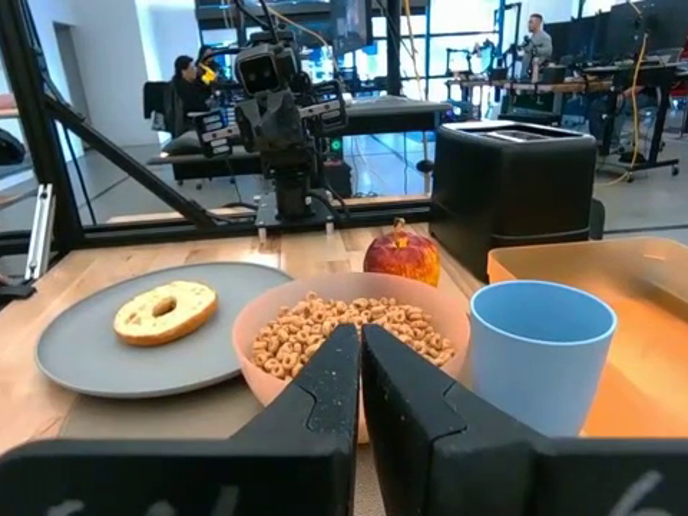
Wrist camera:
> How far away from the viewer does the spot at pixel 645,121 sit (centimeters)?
441.8 cm
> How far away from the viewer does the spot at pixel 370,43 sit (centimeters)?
123.2 cm
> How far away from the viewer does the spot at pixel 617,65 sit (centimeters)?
394.4 cm
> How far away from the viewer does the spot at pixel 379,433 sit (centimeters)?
8.7 cm
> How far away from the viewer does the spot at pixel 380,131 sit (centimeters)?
118.9 cm
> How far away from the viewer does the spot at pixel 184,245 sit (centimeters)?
71.8 cm
